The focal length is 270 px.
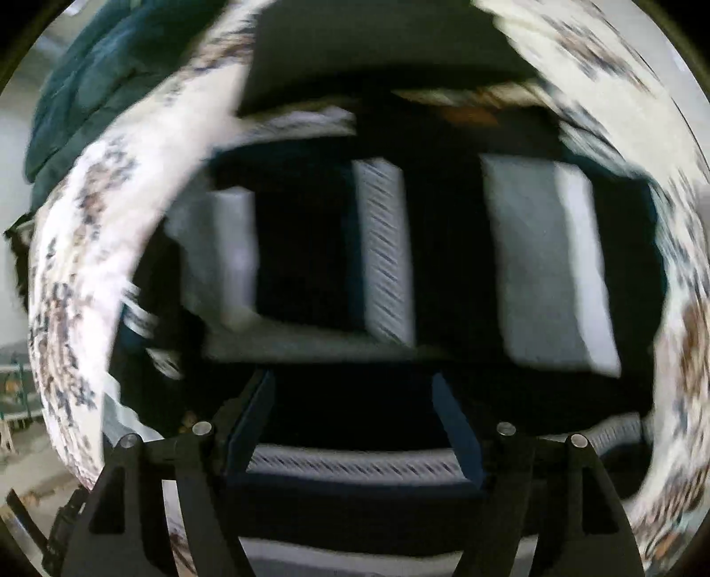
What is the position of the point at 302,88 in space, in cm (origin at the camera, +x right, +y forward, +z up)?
(-4.3, 18.7, 19.2)

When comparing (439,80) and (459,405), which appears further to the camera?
(439,80)

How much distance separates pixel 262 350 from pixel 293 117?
19.1 cm

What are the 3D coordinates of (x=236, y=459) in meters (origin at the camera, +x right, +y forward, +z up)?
(-0.035, 0.068, -0.048)

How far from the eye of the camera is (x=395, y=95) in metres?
0.178

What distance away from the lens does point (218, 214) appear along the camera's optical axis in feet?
0.618

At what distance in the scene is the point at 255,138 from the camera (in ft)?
0.628

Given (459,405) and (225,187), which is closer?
(459,405)

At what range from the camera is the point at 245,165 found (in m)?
0.189

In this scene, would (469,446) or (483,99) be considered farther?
(483,99)

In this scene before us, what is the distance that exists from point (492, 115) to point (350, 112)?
0.395 feet

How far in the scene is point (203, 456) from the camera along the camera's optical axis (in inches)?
2.47

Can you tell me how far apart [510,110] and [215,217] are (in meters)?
0.268

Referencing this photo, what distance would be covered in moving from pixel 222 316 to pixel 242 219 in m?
0.073

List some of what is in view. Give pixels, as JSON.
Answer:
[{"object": "floral bedspread", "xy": [88, 248]}, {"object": "folded black cloth", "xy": [377, 48]}, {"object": "dark teal blanket", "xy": [101, 88]}]

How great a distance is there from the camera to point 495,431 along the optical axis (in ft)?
0.232

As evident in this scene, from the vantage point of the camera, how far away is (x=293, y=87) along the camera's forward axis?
0.614ft

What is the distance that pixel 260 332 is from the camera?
17.5 cm
